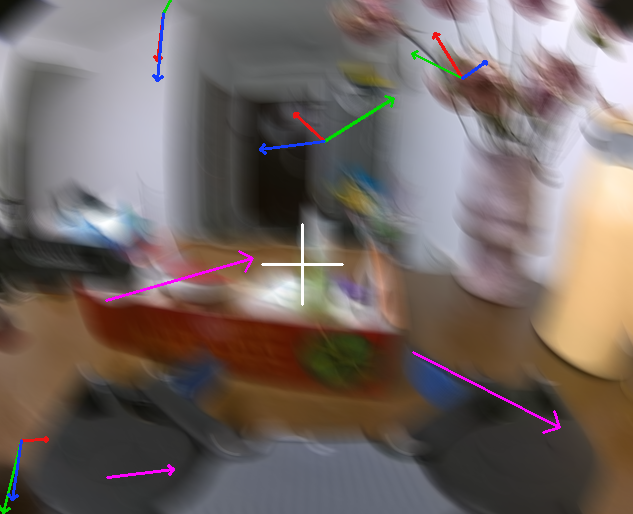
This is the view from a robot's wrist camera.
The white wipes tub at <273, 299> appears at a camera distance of 0.306 metres.
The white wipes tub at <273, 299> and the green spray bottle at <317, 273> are 0.055 metres apart.
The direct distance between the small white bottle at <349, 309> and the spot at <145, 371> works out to 0.224 metres.
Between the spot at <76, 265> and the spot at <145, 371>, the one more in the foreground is the spot at <76, 265>.
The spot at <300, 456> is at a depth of 0.052 metres.
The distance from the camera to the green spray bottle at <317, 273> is 0.291 metres.
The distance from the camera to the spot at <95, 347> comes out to 0.266 metres.
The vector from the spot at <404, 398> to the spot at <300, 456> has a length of 0.207 metres.
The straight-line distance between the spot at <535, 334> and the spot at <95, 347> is 0.561 metres.
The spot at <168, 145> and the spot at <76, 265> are 2.797 metres apart.
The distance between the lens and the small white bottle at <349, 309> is 0.321 metres.
